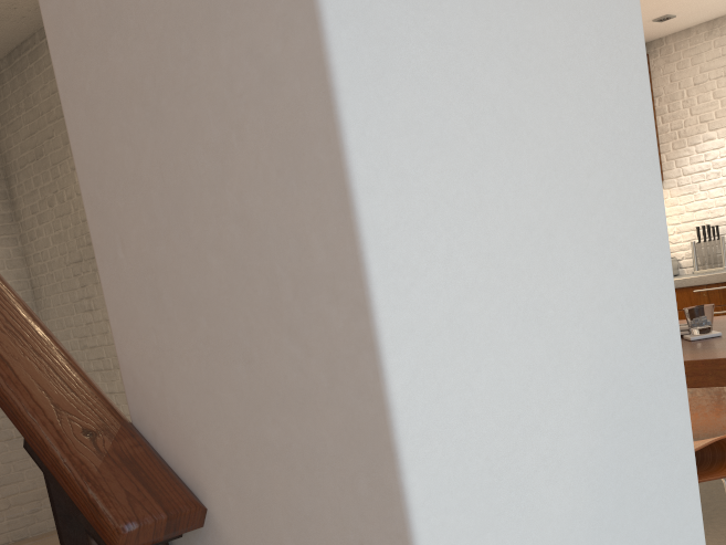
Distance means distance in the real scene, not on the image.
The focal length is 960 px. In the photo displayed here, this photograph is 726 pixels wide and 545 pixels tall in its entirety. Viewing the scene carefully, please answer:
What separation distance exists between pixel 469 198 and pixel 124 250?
397 millimetres

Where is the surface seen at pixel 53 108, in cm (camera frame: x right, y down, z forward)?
(-182, -94, 601)

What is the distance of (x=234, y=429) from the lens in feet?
3.09

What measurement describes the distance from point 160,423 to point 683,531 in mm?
592

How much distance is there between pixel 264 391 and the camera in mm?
898

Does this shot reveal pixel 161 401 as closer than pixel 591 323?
No

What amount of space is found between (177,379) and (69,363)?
0.69ft

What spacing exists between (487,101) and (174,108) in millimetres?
291

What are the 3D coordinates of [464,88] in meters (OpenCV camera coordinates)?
(0.09, -0.15, 0.87)

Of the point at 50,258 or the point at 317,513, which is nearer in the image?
the point at 317,513

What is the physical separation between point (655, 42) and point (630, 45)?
25.1ft

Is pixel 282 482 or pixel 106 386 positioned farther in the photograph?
pixel 106 386

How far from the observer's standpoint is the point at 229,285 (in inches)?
36.1

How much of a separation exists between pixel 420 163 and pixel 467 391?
195 mm

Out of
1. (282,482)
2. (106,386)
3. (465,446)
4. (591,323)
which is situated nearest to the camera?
(465,446)

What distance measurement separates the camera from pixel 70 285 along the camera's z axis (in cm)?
622

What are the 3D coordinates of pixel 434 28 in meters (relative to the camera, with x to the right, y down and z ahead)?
(0.06, -0.20, 0.86)

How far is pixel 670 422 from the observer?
104 centimetres

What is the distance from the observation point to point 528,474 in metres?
0.87

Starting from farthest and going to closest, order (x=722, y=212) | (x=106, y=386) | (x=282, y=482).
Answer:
(x=722, y=212), (x=106, y=386), (x=282, y=482)

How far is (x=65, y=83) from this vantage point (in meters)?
1.09

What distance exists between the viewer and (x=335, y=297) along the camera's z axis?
81cm

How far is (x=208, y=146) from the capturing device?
0.91m
